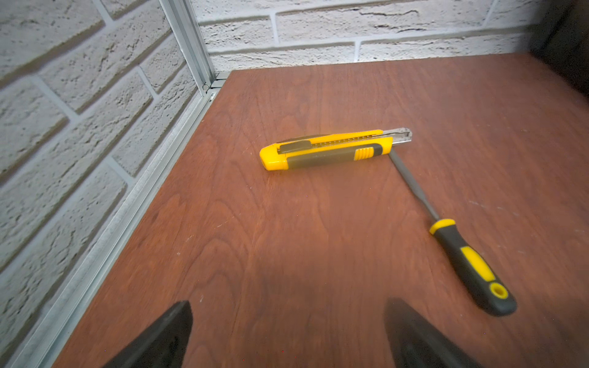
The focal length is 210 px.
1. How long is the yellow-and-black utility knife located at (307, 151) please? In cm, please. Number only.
15.7
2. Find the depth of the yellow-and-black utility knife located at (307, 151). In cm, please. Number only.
21.1
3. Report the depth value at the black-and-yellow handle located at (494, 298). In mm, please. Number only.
123
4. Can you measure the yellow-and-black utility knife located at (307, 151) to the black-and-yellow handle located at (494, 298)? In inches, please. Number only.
6.6
